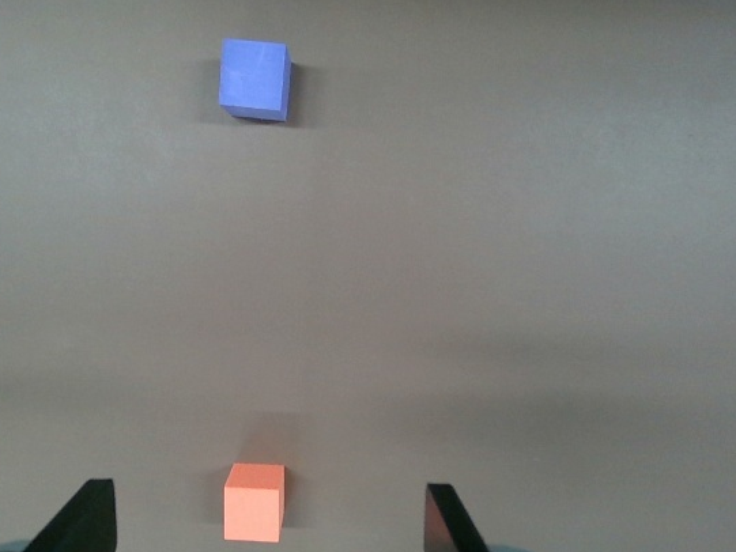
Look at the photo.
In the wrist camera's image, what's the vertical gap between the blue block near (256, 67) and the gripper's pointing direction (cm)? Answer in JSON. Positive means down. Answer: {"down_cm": -23.9}
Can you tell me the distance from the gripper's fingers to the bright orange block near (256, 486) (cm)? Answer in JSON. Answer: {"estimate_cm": 43.9}
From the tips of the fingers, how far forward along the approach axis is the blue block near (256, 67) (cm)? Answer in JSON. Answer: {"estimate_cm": 35.6}
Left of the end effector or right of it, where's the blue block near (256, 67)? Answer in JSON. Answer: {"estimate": "left"}
